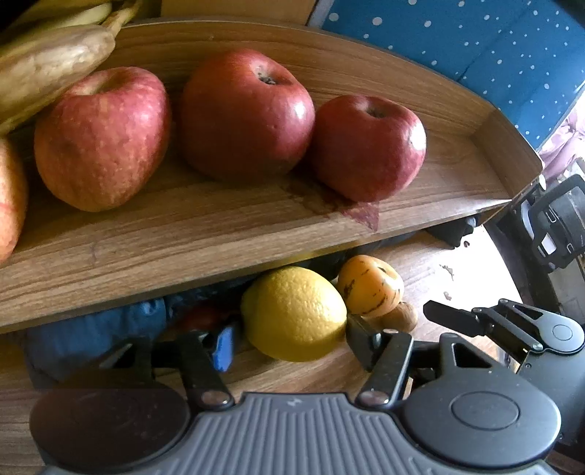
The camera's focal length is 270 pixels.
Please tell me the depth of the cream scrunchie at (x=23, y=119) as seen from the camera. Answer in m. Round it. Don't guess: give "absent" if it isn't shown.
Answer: absent
